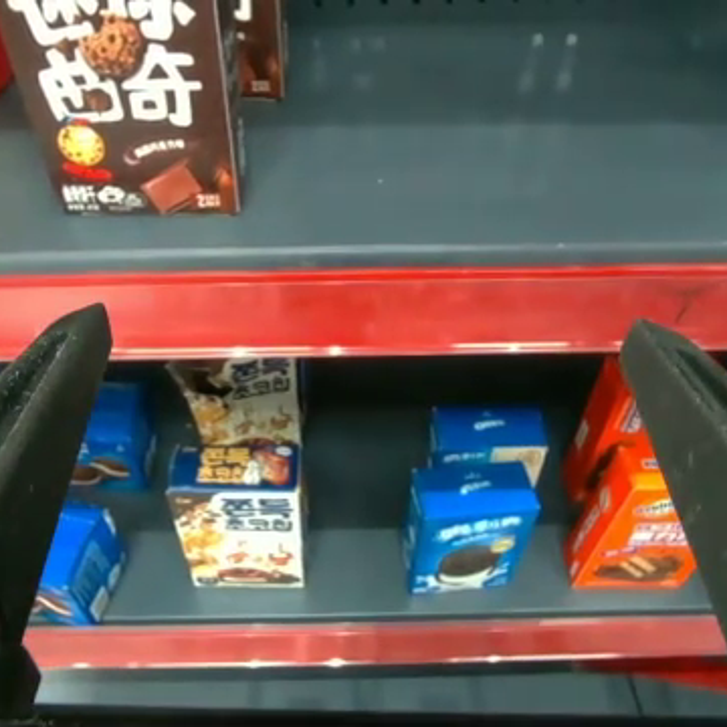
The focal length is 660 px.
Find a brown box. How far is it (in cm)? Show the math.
Pixel: (122, 63)
Edges: (27, 107), (235, 107)
Apparent span = 235 − 27 = 208 px
Real span ≈ 9.2 cm
Depth = focal length × real span / apparent span = 660 × 9.2 / 208 = 29.2 cm
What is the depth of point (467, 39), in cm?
48.4
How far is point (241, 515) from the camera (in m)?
0.56
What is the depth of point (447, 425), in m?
0.60
